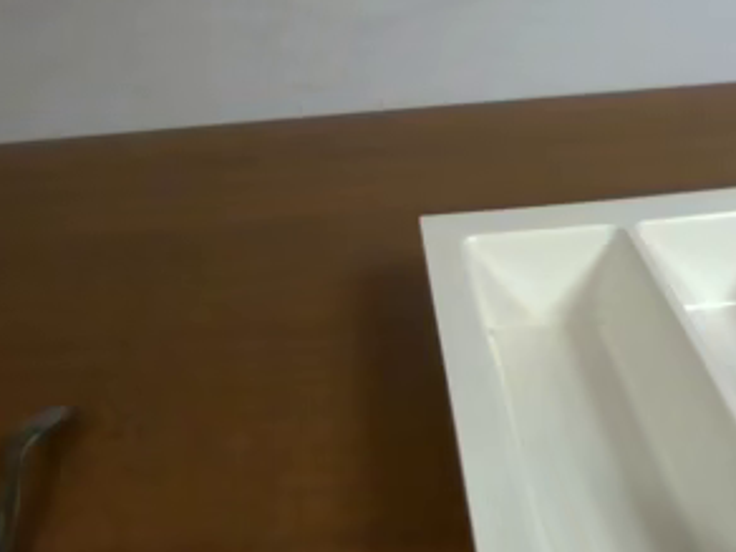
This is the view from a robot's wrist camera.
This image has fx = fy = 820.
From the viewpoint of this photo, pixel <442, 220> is 38.7 cm away.
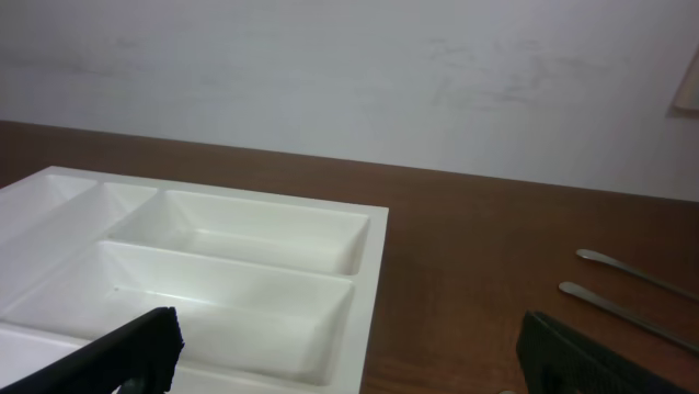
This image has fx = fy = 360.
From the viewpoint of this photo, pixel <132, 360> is 7.4 cm away.
